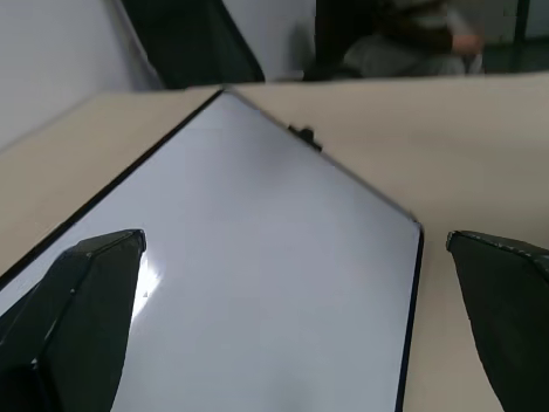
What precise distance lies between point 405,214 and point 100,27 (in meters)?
0.811

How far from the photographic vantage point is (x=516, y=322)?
0.079m

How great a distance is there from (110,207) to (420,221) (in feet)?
0.851

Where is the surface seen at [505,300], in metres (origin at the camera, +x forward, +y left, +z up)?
(0.082, -0.041, -0.017)

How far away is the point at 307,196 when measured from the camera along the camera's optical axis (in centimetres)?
34.9

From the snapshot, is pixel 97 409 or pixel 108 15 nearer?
pixel 97 409

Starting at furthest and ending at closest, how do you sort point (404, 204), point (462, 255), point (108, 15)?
point (108, 15)
point (404, 204)
point (462, 255)

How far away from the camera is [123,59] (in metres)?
1.011

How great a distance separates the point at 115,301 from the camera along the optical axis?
0.271 feet

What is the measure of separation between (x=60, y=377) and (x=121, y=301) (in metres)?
0.025

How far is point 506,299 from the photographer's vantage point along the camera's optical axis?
8.2 cm

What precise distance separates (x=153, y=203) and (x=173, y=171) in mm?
33

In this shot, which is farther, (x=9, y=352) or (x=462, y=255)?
(x=462, y=255)

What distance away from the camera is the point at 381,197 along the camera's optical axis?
400 mm

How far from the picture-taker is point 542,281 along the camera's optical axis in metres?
0.073

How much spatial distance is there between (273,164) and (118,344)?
276 millimetres

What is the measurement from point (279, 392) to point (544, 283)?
0.187 meters

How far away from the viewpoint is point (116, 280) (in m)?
0.084

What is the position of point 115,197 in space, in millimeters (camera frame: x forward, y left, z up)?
(259, 90, 5)

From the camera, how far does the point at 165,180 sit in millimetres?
286

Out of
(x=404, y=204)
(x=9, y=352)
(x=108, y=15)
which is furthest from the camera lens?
(x=108, y=15)

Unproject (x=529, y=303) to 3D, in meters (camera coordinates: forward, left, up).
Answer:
(0.075, -0.041, -0.016)
